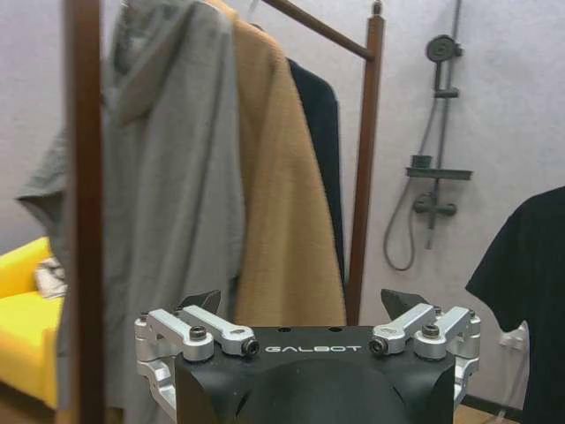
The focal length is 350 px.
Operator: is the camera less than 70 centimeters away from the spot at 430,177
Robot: No.
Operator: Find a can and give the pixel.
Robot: I'd need a view that shows the can, and this one doesn't.
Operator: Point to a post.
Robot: 364,169
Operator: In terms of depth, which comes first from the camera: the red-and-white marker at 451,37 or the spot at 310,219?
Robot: There isn't a red-and-white marker in this view.
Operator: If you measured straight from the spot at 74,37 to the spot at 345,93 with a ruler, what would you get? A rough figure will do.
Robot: 158 centimeters.
